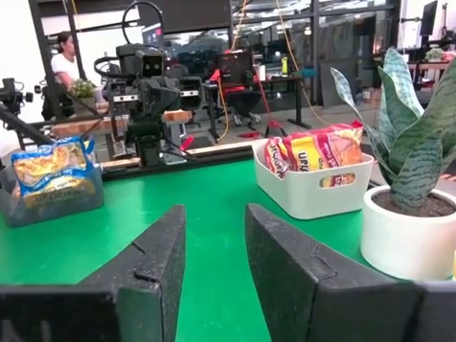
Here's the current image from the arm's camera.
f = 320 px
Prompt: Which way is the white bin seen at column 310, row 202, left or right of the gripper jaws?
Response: Hmm, right.

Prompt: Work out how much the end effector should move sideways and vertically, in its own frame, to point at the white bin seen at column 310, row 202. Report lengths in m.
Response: It's 0.161 metres right and 0.152 metres down in the gripper's frame.

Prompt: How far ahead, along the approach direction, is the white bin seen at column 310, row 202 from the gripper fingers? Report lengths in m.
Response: Around 0.320 metres to go.

